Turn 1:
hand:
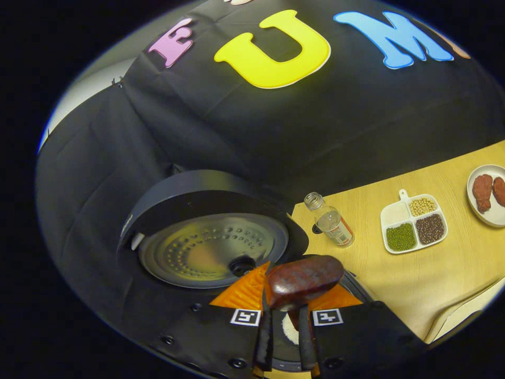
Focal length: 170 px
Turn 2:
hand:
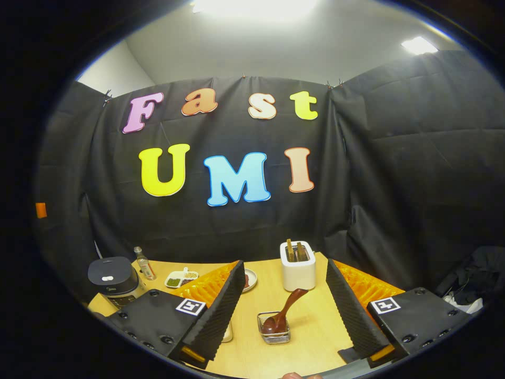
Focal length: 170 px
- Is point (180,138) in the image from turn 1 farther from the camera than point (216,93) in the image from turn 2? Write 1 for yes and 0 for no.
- 0
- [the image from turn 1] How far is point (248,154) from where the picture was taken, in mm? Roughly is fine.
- 716 mm
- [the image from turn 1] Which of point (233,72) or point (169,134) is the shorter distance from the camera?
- point (233,72)
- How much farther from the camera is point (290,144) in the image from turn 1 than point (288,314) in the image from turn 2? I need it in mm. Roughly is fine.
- 222 mm
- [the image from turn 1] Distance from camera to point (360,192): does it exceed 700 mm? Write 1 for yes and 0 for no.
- 0
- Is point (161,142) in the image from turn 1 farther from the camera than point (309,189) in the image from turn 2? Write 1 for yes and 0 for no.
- 0
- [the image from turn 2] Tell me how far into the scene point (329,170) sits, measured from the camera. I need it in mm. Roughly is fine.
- 1079 mm
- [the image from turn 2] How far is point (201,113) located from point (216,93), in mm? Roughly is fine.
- 221 mm
